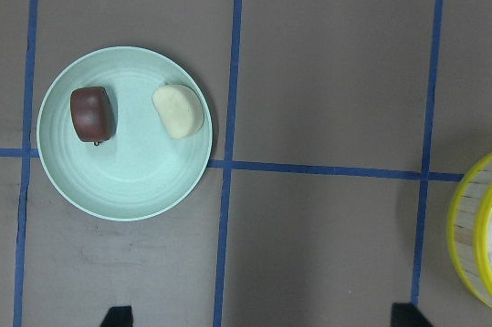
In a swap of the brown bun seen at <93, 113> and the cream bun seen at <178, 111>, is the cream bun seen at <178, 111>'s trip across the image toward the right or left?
left
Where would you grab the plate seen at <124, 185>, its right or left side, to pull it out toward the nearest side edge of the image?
left
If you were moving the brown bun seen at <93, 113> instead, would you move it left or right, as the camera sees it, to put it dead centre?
right
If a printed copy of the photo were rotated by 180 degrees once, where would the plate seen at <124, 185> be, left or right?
right
